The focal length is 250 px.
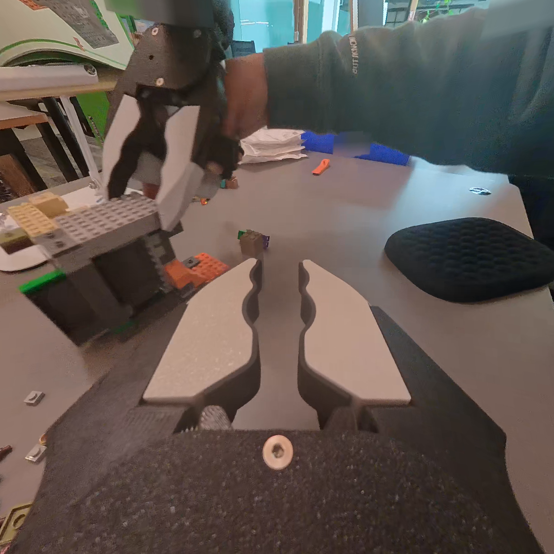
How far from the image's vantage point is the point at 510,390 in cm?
18.4

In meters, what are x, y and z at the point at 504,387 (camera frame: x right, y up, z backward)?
(0.175, -0.085, -0.186)

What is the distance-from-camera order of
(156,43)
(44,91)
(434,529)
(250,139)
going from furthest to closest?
(250,139)
(44,91)
(156,43)
(434,529)

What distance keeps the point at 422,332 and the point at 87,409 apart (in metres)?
0.24

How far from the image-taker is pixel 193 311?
90mm

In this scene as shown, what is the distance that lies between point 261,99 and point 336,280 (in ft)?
0.73

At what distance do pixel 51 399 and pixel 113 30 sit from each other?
1.521 ft

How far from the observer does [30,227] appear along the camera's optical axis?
17.7 cm

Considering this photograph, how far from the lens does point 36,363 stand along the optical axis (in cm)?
20.6

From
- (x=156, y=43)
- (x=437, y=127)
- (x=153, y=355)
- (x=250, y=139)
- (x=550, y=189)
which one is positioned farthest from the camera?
(x=550, y=189)

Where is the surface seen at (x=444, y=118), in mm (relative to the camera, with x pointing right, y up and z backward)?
(151, 142, -225)

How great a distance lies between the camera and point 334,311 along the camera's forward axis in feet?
0.30

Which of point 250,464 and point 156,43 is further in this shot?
point 156,43

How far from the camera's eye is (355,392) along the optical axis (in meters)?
0.06

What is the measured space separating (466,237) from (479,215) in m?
0.12

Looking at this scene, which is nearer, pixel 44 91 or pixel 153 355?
pixel 153 355

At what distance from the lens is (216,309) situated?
0.09 meters

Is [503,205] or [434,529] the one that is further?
[503,205]

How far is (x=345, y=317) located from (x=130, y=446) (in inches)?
2.73

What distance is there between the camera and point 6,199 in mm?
1972

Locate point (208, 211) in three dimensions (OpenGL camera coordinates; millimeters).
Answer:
(-109, 103, -403)

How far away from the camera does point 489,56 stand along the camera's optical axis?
19.4cm

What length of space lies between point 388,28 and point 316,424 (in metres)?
0.33
